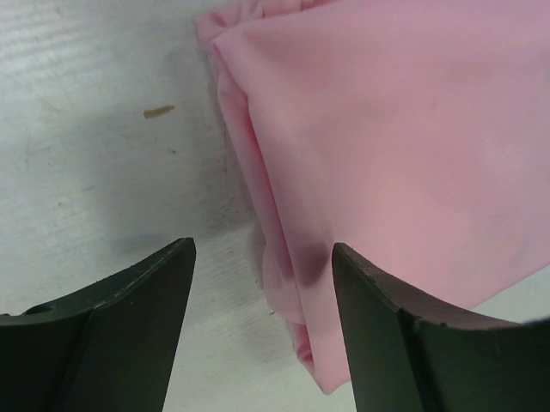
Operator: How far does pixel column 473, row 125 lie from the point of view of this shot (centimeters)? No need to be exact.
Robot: Approximately 18 centimeters.
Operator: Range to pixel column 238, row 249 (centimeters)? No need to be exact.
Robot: 18 centimeters, roughly.
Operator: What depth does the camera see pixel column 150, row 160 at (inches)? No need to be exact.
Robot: Somewhere near 6 inches.
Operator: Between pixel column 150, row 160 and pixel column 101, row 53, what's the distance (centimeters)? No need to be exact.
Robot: The distance is about 4 centimeters.
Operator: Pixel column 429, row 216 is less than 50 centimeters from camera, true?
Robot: yes
